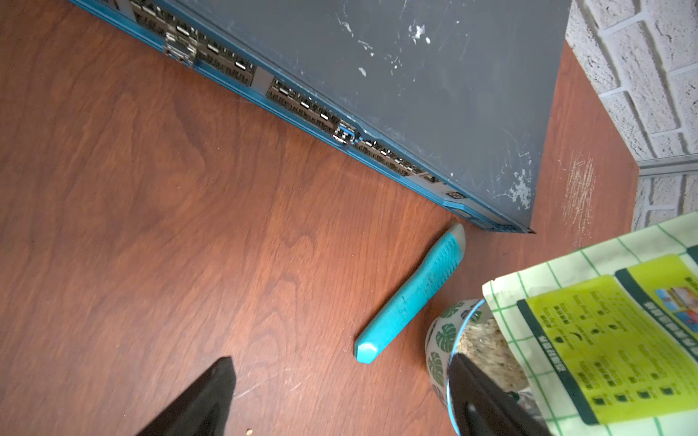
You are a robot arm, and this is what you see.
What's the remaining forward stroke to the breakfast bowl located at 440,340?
0.083 meters

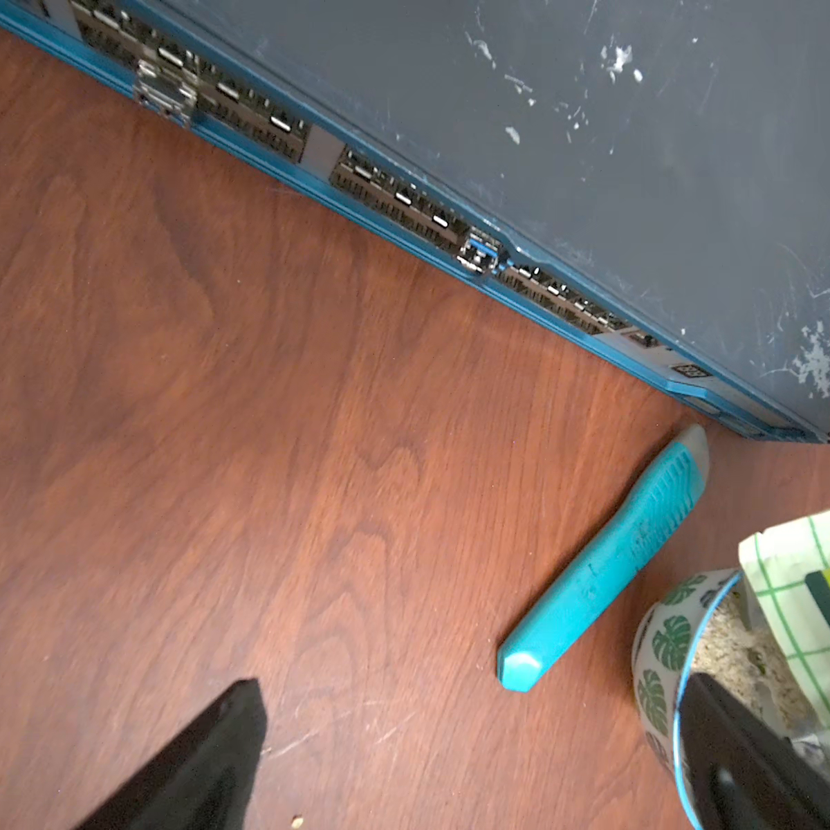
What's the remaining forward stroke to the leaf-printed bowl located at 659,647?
0.084 meters

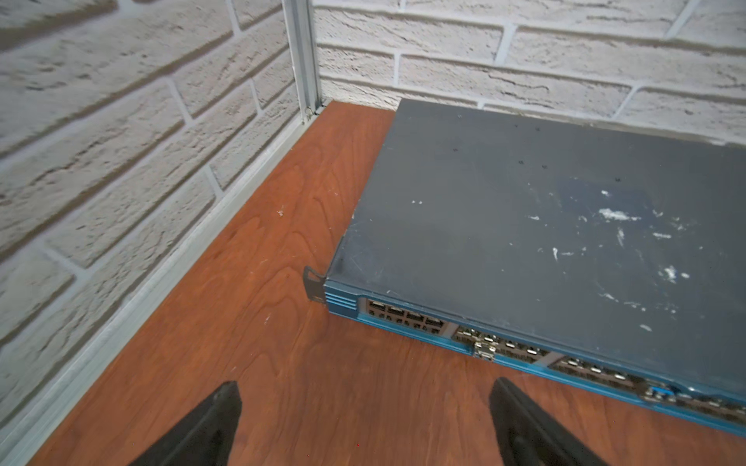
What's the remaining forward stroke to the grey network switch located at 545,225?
0.142 meters

